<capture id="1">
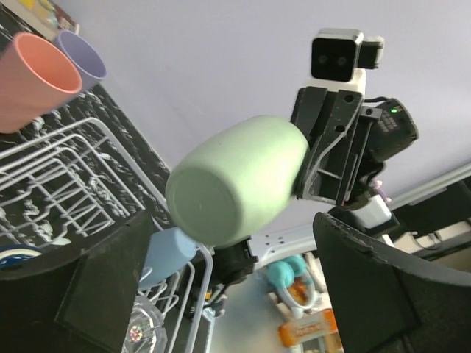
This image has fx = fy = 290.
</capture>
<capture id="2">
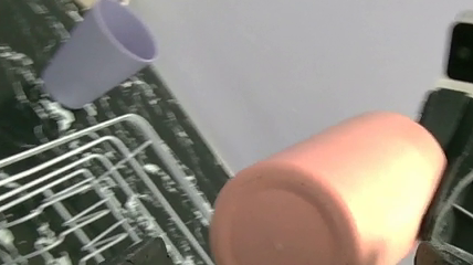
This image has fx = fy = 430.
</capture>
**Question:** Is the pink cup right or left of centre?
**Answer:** right

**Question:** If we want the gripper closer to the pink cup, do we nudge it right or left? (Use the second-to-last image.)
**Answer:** left

